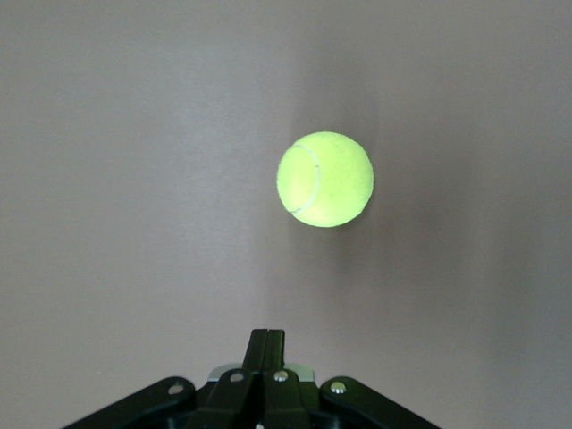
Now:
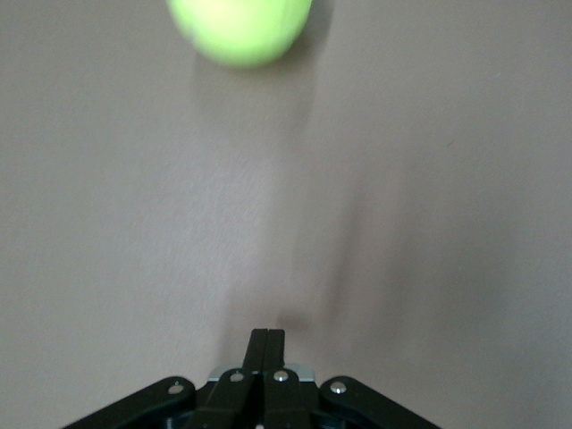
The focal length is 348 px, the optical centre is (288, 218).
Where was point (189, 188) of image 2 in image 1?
out of view
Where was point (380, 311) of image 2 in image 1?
out of view
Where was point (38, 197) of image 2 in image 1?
out of view
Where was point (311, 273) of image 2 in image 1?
out of view
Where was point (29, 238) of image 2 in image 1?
out of view
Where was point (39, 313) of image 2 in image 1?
out of view
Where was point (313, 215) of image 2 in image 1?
out of view
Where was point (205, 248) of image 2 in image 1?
out of view
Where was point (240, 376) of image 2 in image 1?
on the gripper
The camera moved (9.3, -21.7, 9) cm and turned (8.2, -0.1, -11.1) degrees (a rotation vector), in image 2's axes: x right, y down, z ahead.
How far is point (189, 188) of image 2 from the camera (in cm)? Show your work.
In image 1: out of view, so can't triangulate
Depth: about 18.3 cm
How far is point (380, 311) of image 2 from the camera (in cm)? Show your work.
In image 1: out of view, so can't triangulate
Depth: about 17.8 cm
